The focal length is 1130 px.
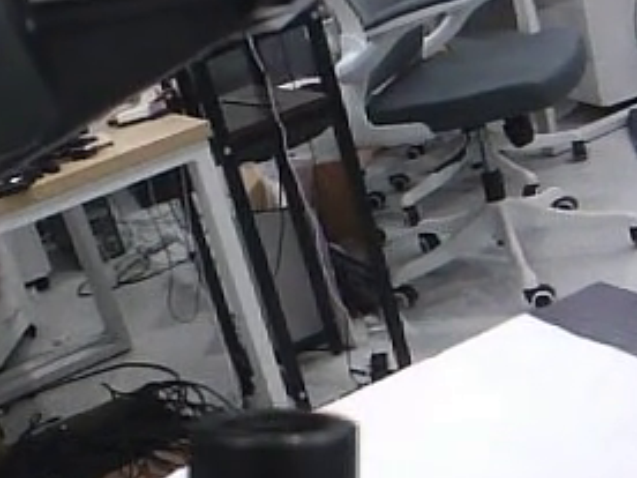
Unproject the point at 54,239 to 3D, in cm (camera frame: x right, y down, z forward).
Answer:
(-84.8, 0.0, 359.8)

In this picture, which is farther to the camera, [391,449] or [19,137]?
[391,449]

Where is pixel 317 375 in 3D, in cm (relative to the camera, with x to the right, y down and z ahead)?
(-0.3, 30.7, 253.1)

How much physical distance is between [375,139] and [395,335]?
0.504m

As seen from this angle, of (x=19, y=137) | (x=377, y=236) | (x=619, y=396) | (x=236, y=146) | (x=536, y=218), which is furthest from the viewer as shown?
(x=536, y=218)

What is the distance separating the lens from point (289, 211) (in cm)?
253.8

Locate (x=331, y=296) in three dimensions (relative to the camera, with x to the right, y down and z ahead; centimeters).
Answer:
(2.9, 13.4, 262.0)

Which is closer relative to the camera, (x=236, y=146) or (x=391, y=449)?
(x=391, y=449)

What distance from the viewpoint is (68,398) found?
110.46 inches

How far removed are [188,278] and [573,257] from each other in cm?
118.6

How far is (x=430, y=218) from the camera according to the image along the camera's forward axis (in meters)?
3.201

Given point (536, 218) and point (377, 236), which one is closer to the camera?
point (377, 236)

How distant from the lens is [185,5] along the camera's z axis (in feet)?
0.616

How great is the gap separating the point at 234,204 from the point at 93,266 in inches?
41.58

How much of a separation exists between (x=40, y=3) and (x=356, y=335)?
98.83 inches

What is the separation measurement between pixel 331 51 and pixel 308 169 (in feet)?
1.202

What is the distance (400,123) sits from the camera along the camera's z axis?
8.574 ft

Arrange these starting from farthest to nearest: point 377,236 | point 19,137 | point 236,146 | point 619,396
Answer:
1. point 377,236
2. point 236,146
3. point 619,396
4. point 19,137

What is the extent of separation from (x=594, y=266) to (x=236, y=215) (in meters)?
0.993

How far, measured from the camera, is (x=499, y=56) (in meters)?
2.799

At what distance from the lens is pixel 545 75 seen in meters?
2.518

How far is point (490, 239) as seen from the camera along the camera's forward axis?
9.646 feet

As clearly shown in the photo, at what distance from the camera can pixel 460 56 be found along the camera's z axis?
114.82 inches
